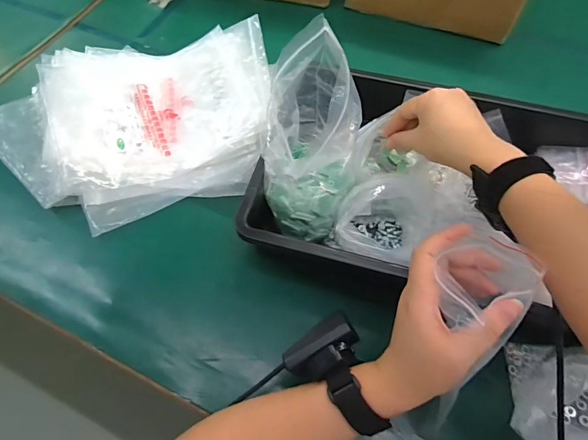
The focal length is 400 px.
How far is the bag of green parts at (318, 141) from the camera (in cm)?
44.9
